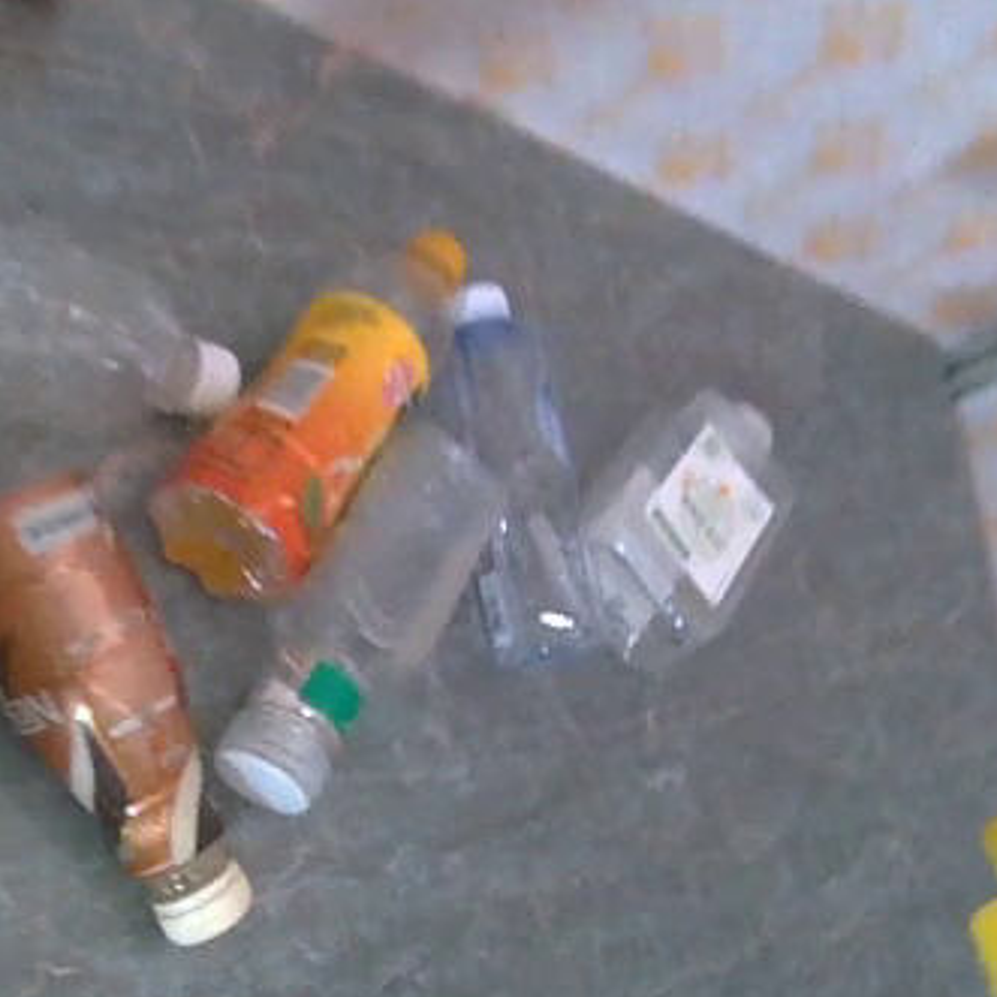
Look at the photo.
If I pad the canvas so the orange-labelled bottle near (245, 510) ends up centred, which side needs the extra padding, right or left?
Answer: left
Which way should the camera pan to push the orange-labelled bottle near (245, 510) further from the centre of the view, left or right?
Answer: right
